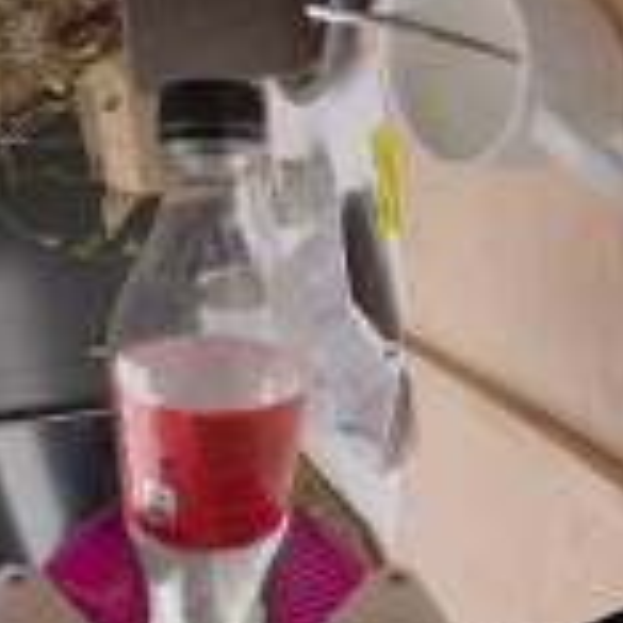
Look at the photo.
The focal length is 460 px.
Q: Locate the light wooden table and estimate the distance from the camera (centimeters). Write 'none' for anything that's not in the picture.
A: (599, 343), 19.7 cm
